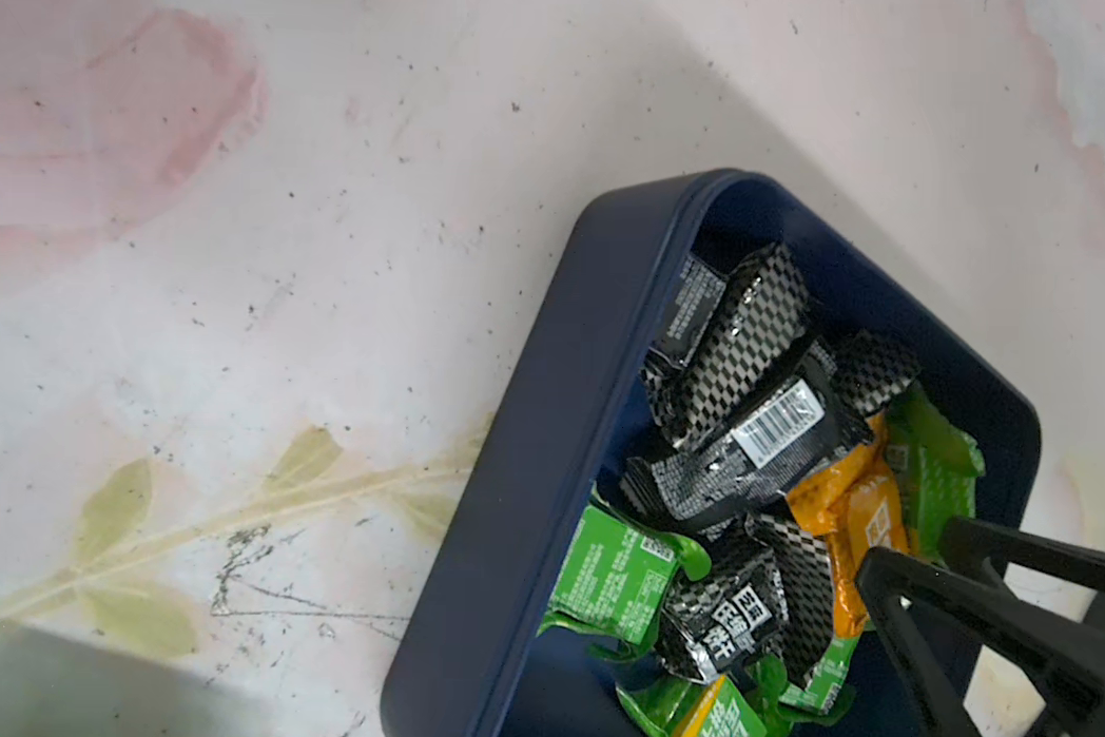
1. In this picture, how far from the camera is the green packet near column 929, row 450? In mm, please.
256 millimetres
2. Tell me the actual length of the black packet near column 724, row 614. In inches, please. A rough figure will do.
2 inches
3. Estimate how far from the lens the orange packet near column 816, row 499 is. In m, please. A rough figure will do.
0.25 metres
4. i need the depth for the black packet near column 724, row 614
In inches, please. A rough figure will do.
10 inches
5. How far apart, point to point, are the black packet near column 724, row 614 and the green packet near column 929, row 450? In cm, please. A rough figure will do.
9 centimetres
